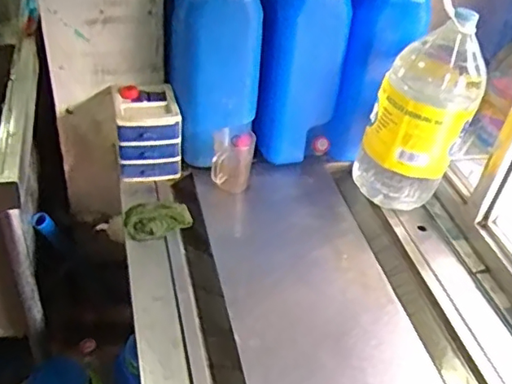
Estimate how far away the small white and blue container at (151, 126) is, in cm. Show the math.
Endpoints: (148, 86), (148, 181)
Actual size ~ 21.3 cm
Size in the image = 181 - 86 = 95 px
Focal length ~ 560 px
Distance from the camera = focal length * actual size / size in the image = 560 * 21.3 / 95 = 125.6 cm
